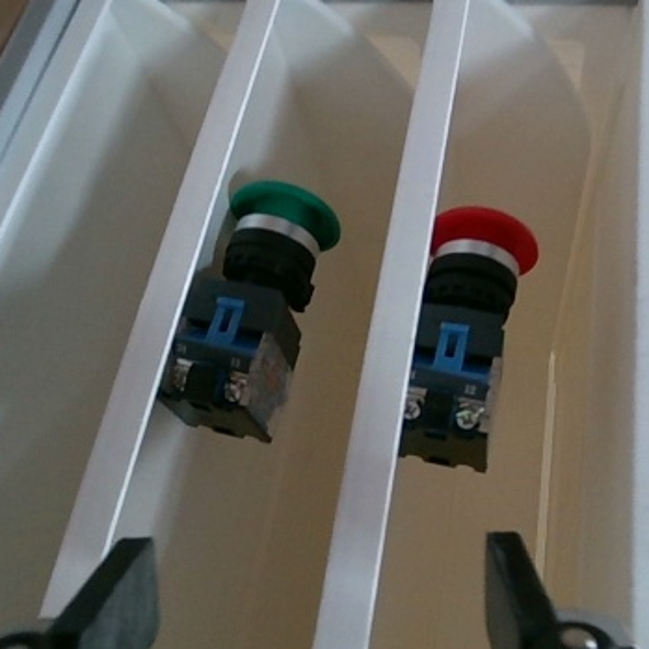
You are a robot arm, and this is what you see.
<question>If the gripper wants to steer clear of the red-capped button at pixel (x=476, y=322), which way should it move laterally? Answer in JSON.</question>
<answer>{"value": "left"}</answer>
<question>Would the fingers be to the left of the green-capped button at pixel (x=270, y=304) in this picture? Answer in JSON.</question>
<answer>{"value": false}</answer>
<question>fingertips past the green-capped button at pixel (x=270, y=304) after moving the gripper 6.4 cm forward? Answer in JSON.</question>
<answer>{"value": true}</answer>
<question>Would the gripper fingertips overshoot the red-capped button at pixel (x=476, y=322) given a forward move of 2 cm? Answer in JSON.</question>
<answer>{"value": false}</answer>
